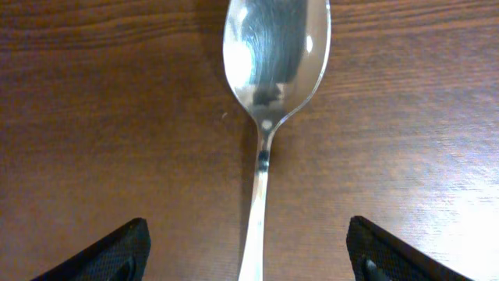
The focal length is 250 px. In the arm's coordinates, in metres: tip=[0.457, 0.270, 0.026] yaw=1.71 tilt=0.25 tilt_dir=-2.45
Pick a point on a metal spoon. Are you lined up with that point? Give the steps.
Metal spoon: at (277, 30)
Going straight down, the gripper lands at: (257, 193)
Error right in the picture ≈ 0.007 m
Error up in the picture ≈ 0.075 m
Picture right, in the arm's axes = (cos(yaw), sin(yaw)) = (cos(1.71), sin(1.71)) = (-0.139, 0.990)
Picture up, in the arm's axes = (-sin(yaw), cos(yaw)) = (-0.990, -0.139)
Move = error right × picture right + error up × picture up = 0.007 × (-0.139, 0.990) + 0.075 × (-0.990, -0.139) = (-0.075, -0.003) m
Goal = tip + move = (0.457, 0.270) + (-0.075, -0.003) = (0.382, 0.267) m
Length of the move = √((-0.075)² + (-0.003)²) = 0.075 m
Lined up (within 0.02 m)? 0.075 ≥ 0.02, so no
